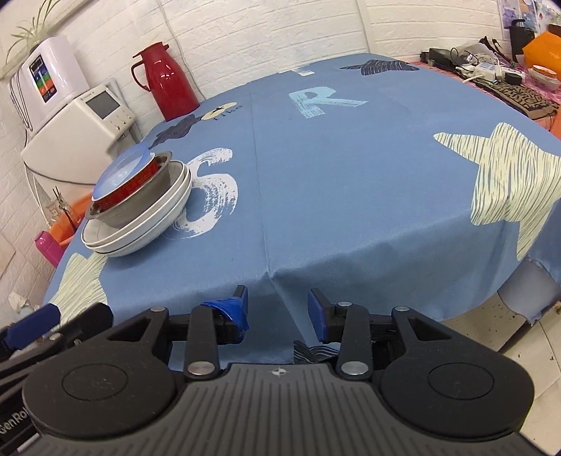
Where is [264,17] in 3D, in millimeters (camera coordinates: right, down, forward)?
(-54, -744, 703)

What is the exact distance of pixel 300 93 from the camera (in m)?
0.543

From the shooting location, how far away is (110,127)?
2.275 feet

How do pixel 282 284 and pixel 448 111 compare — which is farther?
pixel 448 111

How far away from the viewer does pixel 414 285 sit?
0.709 feet

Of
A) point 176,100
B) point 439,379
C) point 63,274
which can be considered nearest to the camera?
point 439,379

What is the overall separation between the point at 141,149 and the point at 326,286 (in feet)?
0.953

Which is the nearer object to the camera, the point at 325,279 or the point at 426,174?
the point at 325,279

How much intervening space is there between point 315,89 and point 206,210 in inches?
16.08

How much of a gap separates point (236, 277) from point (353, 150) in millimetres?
207

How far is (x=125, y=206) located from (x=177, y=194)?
6.4cm

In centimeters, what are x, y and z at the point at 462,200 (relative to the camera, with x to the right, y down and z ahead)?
(16.8, -2.6, 19.8)

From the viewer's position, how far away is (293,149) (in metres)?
0.350

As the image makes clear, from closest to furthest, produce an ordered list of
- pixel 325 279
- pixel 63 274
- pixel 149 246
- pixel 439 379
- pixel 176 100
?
1. pixel 439 379
2. pixel 325 279
3. pixel 149 246
4. pixel 63 274
5. pixel 176 100

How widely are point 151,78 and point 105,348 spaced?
0.935 meters

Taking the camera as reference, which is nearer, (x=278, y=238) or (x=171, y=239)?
(x=278, y=238)

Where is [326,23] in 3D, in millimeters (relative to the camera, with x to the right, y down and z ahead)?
(170, -747, 731)

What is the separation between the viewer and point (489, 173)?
0.207m

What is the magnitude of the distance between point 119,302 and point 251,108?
19.55 inches

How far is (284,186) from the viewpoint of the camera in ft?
0.964

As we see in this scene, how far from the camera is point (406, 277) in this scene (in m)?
0.211

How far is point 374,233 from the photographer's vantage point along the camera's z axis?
0.679 feet

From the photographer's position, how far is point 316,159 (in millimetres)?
315
